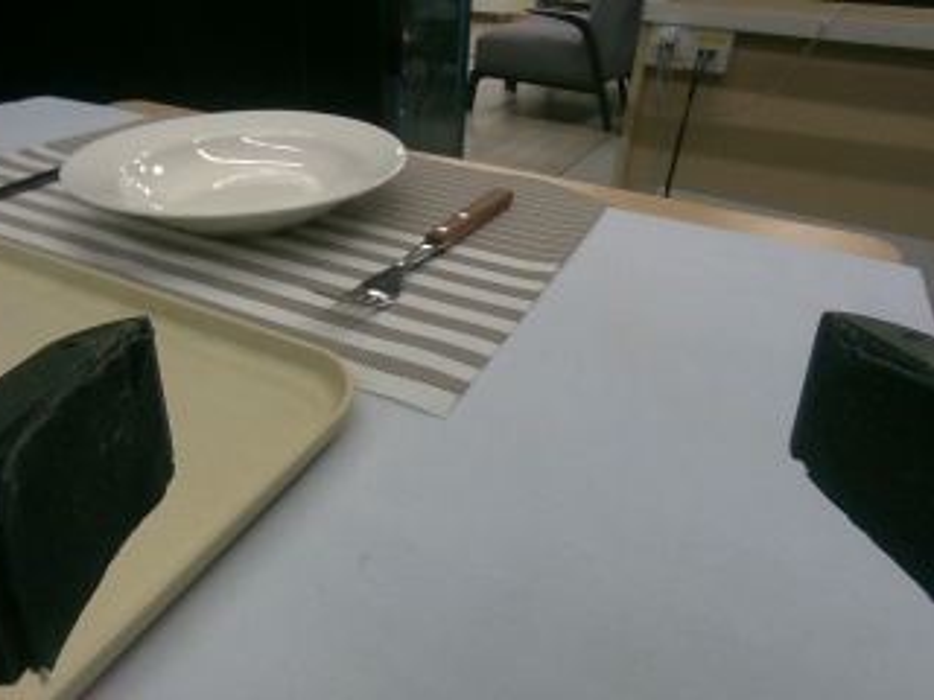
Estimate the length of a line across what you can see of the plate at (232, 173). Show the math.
True size: about 19.8 cm
Opposite edges: (62, 173), (395, 173)
Apparent size = 395 - 62 = 333 px
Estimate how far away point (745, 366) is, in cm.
28.8
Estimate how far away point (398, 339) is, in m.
0.30
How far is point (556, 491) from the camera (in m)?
0.22
